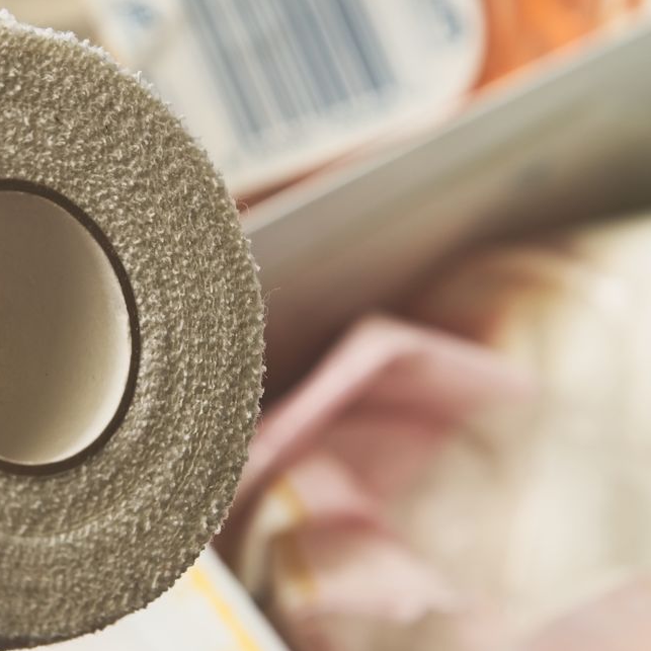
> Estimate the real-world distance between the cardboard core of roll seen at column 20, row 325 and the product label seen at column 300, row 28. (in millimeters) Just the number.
160
